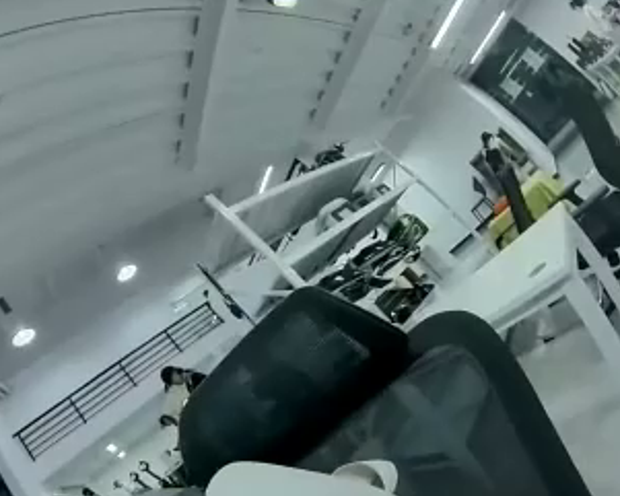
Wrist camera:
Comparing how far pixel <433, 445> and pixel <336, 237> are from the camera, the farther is pixel <336, 237>.
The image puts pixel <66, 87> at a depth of 143 cm.
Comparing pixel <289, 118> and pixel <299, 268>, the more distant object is pixel <289, 118>.
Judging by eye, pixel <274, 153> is 347 cm from the camera.
